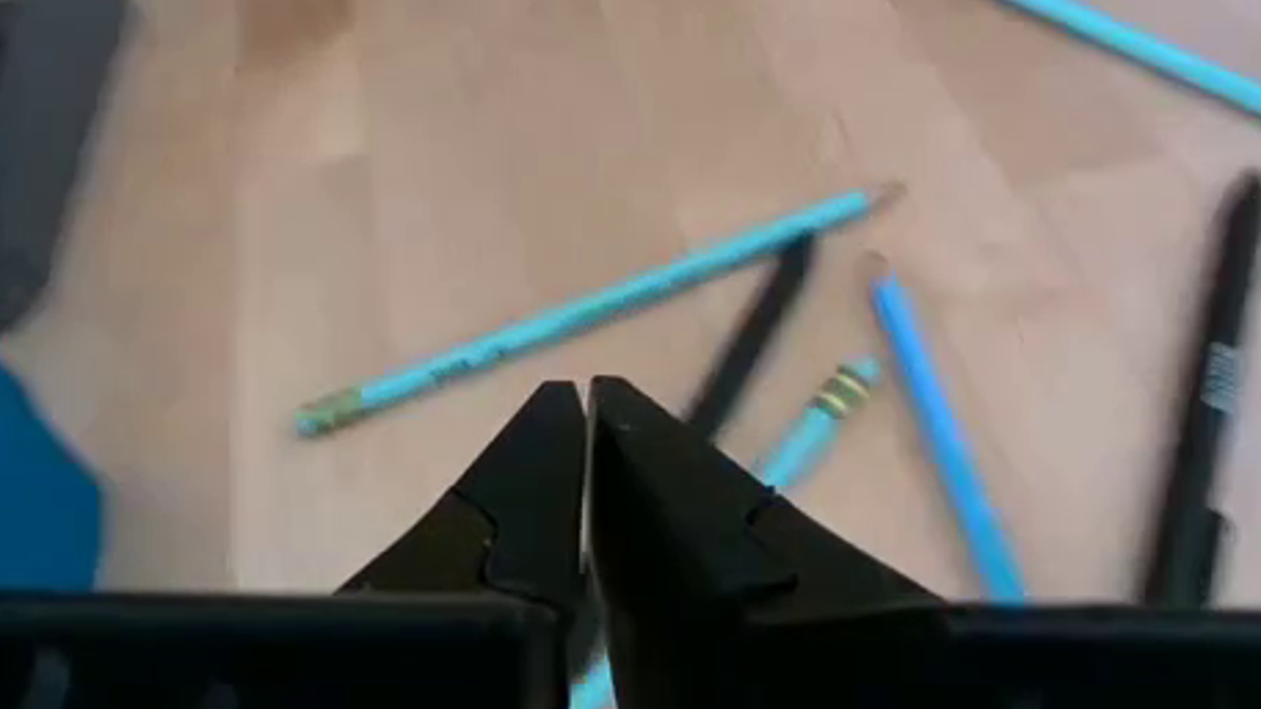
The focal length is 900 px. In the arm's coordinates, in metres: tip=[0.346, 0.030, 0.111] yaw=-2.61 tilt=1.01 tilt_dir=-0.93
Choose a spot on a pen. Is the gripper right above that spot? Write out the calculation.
Pen: at (1212, 393)
Spot straight below the gripper: (638, 659)
Error right in the image ≈ 0.141 m
Error up in the image ≈ 0.052 m
Image right, in the arm's axes = (cos(yaw), sin(yaw)) = (cos(-2.61), sin(-2.61)) = (-0.862, -0.507)
Image up, in the arm's axes = (-sin(yaw), cos(yaw)) = (0.507, -0.862)
Move = error right × image right + error up × image up = 0.141 × (-0.862, -0.507) + 0.052 × (0.507, -0.862) = (-0.095, -0.116) m
Target = tip + move = (0.346, 0.030) + (-0.095, -0.116) = (0.251, -0.086) m
Length of the move = √((-0.095)² + (-0.116)²) = 0.150 m
Lined up (within 0.02 m)? 0.150 ≥ 0.02, so no
